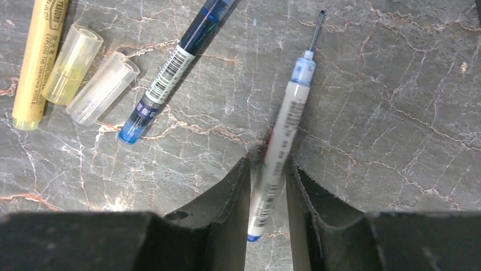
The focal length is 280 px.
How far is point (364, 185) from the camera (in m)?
0.156
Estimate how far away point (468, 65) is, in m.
0.137
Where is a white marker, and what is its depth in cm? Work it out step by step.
Position in the image: (271, 180)
Opposite edges: (251, 241), (324, 12)
Size in pixels = sqrt((324 - 251)^2 + (241 - 12)^2) = 240 px
True size ≈ 12.9 cm
Distance = focal length * true size / size in pixels = 280 * 12.9 / 240 = 15.1 cm
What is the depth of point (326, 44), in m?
0.134
